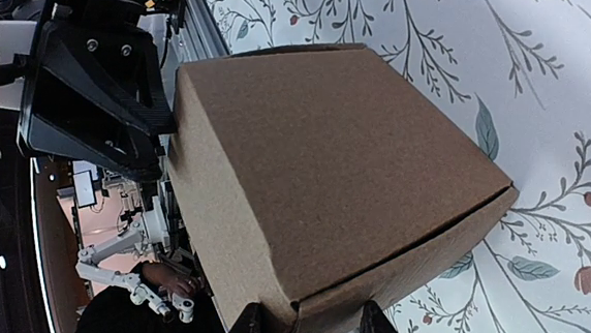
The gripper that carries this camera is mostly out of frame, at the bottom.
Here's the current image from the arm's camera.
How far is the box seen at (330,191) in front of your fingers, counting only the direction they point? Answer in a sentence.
Looking down the gripper's axis, the fingertips are behind the box seen at (330,191) by 2.1 cm.
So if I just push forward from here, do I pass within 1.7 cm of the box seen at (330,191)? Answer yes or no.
no
